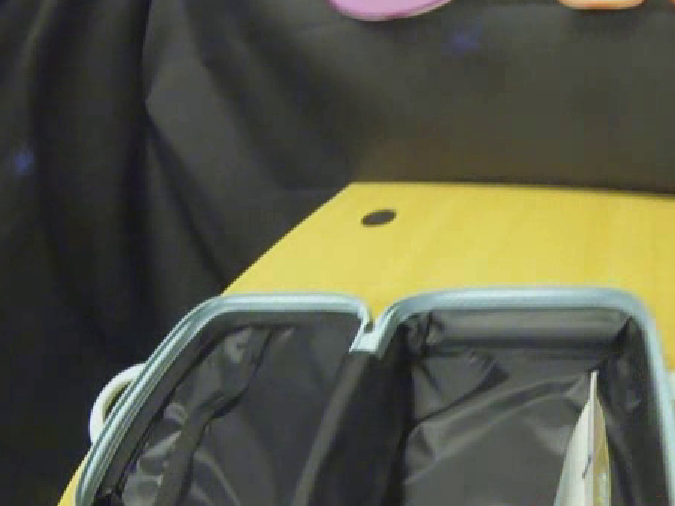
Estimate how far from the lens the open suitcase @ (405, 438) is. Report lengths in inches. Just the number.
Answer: 13.4
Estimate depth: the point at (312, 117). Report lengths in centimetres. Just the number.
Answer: 81.3
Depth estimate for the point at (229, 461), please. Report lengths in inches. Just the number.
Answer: 13.5
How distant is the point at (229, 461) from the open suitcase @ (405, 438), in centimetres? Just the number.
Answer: 14.6
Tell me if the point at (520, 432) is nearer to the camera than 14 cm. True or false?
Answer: false
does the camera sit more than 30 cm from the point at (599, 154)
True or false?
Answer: true
